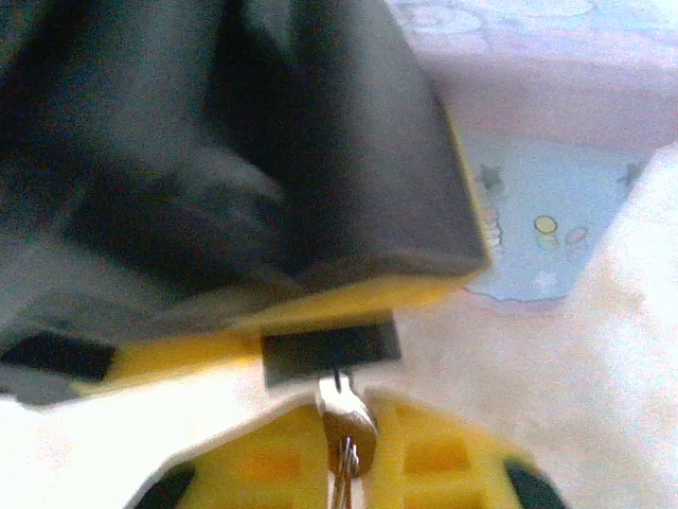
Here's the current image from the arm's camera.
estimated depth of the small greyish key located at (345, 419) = 7.8 cm.
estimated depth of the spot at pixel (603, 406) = 16.8 cm.
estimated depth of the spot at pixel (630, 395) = 17.1 cm.
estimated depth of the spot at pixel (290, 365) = 8.0 cm.
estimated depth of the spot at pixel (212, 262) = 4.4 cm.
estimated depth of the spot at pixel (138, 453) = 14.6 cm.
